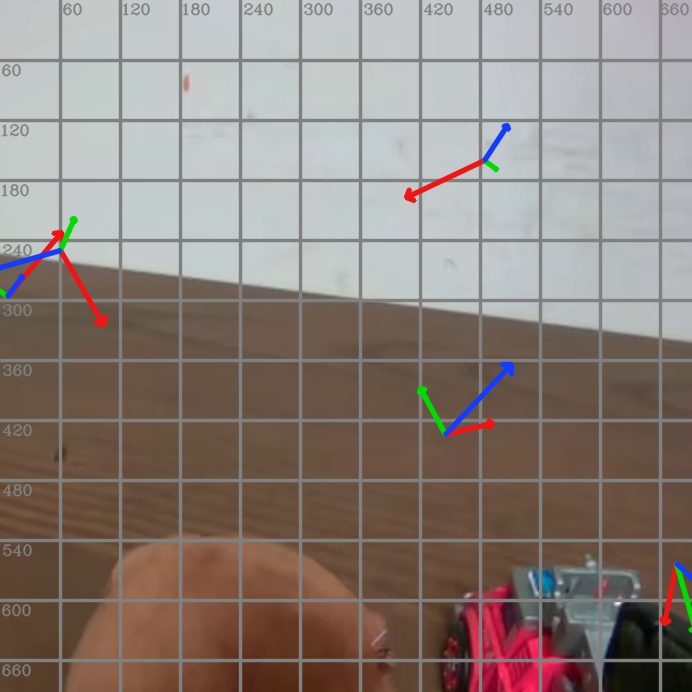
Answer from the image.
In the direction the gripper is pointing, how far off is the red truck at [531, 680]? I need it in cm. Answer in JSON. {"value_cm": 9.1}
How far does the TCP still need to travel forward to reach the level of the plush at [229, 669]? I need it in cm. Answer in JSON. {"value_cm": 7.2}
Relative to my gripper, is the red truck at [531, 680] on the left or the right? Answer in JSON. {"value": "right"}
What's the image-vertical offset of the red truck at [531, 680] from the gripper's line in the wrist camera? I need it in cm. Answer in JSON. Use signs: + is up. {"up_cm": -11.2}
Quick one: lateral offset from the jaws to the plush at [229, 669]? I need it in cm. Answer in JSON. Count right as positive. {"right_cm": -0.9}
